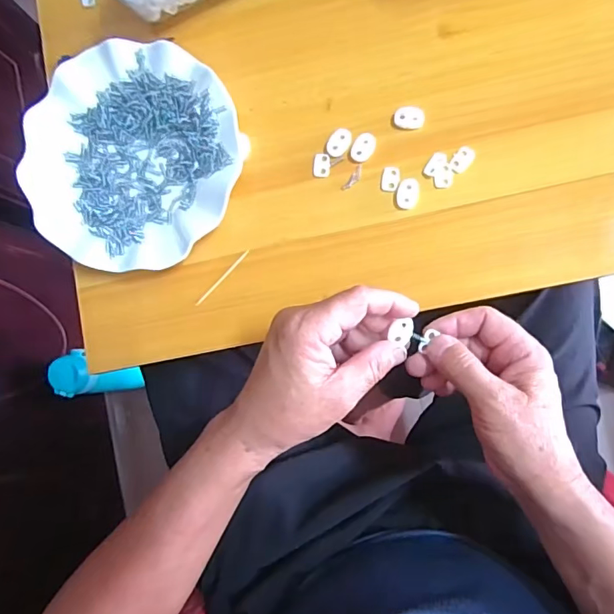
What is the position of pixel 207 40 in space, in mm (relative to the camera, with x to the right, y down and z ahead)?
(-83, -226, 436)

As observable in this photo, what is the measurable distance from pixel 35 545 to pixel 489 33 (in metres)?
0.935

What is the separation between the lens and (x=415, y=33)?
39.1 centimetres

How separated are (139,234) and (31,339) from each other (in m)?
0.520

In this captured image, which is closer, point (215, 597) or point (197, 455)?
point (197, 455)

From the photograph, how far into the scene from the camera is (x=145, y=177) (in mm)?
422

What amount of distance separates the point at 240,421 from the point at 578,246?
0.279 meters

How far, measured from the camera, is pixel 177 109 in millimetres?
411

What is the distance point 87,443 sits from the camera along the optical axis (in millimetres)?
889

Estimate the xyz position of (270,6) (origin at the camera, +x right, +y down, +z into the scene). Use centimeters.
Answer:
(-2.8, -25.3, 42.9)

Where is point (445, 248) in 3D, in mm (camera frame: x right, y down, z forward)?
(109, -44, 370)

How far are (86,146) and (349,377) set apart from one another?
30.7 cm

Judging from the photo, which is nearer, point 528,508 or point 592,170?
point 528,508

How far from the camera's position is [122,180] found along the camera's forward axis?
424 mm

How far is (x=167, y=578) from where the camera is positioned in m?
0.314

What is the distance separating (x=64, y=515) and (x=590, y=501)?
2.809ft

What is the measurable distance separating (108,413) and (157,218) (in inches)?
25.07

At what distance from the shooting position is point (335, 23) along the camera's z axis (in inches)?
16.21

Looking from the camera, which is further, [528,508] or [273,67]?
[273,67]

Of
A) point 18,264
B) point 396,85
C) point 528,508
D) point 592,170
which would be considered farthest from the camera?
point 18,264

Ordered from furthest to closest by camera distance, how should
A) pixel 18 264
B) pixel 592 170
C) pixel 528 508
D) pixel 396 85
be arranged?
pixel 18 264
pixel 396 85
pixel 592 170
pixel 528 508

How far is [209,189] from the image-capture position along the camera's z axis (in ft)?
1.310

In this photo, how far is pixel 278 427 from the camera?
294 millimetres
